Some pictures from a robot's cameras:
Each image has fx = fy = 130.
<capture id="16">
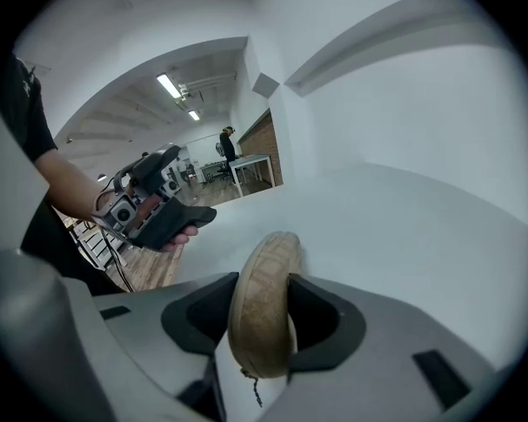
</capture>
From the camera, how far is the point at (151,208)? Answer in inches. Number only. 6.6
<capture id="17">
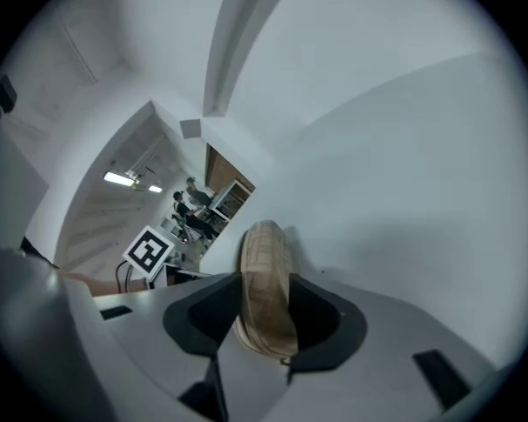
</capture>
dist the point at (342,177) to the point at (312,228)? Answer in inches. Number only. 4.6
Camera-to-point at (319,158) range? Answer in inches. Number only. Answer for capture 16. 44.9
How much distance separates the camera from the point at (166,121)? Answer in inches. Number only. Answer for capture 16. 164.6
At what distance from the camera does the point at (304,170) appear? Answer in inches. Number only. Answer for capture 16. 51.9
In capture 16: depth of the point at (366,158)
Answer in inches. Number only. 26.7
